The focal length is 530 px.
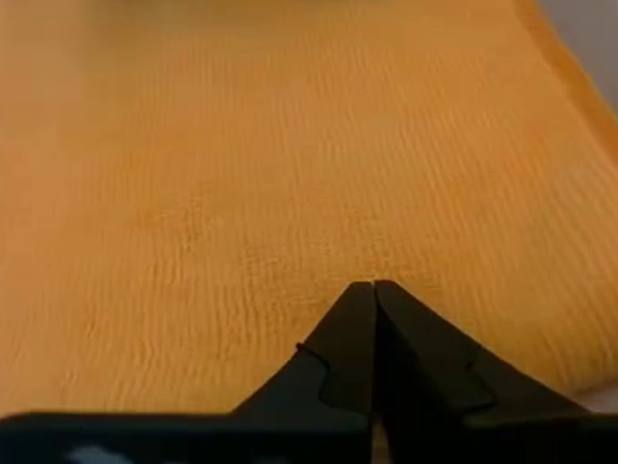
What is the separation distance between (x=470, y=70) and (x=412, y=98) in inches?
0.72

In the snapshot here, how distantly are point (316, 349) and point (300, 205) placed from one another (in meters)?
0.061

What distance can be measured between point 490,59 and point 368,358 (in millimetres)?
105

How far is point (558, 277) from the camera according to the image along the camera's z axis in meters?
0.107

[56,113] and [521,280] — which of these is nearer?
[521,280]

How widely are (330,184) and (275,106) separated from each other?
33 mm

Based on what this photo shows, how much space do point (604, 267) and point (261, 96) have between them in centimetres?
9.9

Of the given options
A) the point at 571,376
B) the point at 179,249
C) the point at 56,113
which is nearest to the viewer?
the point at 571,376

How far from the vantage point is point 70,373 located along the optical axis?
0.119 metres

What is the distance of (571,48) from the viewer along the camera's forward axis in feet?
0.463

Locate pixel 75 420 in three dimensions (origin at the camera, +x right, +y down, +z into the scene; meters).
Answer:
(-0.015, 0.012, 0.035)

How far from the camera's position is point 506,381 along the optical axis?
64 millimetres

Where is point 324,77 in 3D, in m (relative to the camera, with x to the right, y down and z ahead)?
(0.005, -0.045, 0.151)

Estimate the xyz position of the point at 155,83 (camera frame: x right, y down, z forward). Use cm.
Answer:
(-4.8, -4.6, 16.2)

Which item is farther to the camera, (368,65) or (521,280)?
(368,65)

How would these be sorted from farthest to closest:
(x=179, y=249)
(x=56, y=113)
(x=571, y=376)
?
(x=56, y=113), (x=179, y=249), (x=571, y=376)

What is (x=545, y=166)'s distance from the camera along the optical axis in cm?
12.1

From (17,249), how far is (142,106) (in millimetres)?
53

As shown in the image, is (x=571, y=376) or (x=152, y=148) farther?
(x=152, y=148)

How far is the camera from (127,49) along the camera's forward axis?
17.2 centimetres

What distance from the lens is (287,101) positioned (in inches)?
5.85

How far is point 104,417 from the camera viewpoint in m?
0.035

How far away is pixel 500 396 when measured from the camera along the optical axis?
61 millimetres
